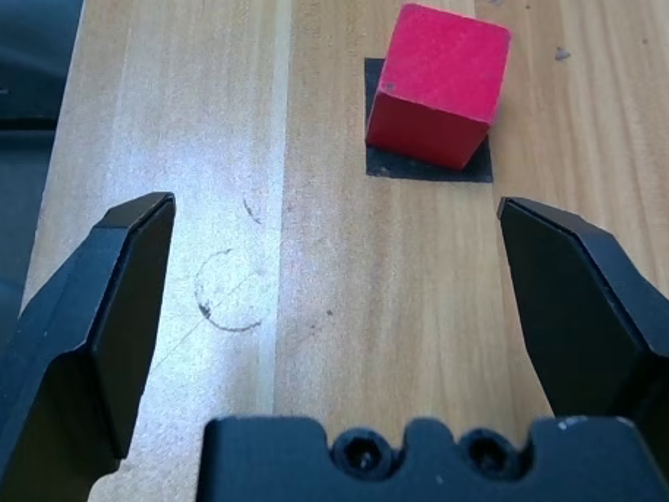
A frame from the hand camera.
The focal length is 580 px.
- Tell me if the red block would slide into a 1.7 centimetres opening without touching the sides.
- No
